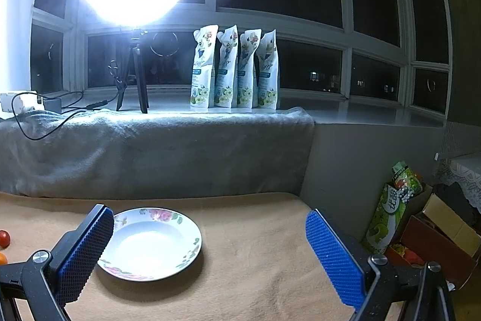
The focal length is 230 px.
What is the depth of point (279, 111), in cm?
53.6
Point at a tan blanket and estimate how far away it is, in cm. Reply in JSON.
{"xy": [249, 318], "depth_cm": 22.7}
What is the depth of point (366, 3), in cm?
103.9
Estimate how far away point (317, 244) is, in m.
0.093
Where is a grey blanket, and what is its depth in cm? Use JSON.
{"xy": [102, 155], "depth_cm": 41.7}
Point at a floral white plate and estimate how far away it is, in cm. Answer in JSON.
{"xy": [152, 243], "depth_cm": 36.1}
